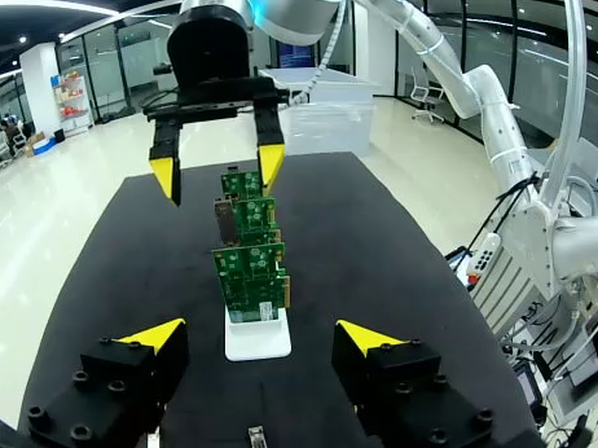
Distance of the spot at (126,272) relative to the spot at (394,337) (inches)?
Roughly 17.1 inches.
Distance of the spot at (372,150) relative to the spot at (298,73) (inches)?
Roughly 48.3 inches.
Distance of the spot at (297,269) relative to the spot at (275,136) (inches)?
Roughly 9.6 inches.
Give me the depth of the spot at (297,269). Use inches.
Roughly 16.7 inches.
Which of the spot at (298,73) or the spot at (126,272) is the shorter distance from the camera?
The spot at (126,272).
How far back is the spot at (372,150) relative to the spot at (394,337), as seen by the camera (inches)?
Roughly 103.6 inches.
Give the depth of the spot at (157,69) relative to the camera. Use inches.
Roughly 9.3 inches.
